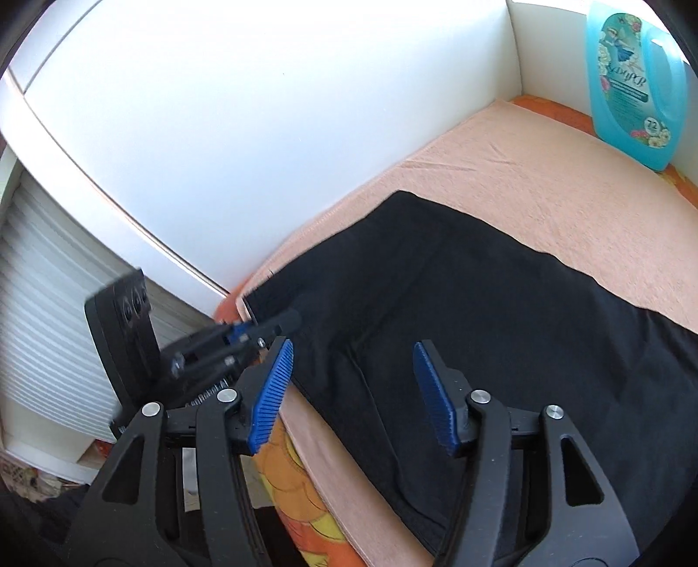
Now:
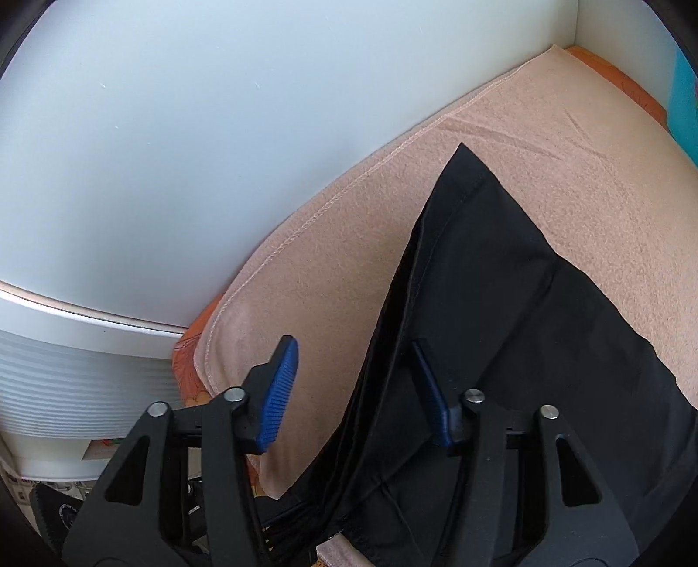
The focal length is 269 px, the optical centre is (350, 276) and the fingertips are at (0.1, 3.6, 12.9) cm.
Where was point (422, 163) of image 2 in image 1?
[389, 186]
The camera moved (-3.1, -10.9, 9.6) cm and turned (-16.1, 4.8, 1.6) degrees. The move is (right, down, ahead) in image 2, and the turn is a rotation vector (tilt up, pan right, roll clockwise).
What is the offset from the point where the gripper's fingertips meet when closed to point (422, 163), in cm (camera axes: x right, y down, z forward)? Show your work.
Match in image 1: (389, 186)
Lens distortion: small
Corrected for the turn = (389, 186) rotated by (16.1, -4.8, -1.6) degrees = (366, 91)
Disparity in y = 91 - 163 = -72 px
Pixels from centre = 91 - 276 = -185 px
Depth = (focal length * move down - pixels from centre * move ahead) / disparity = (269 * (-10.9) - (-185) * 9.6) / (-72) = (-2932.1 - (-1776)) / (-72) = -1156.1 / (-72) = 16.1 cm
Right of the camera ~ 4.7 cm
Down from the camera ~ -7.4 cm
From the fingertips = (right, down, depth) - fingertips = (4.7, -7.4, 16.1) - (0.1, 3.6, 12.9) = (4.6, -11.0, 3.2) cm
Between the fingers? no
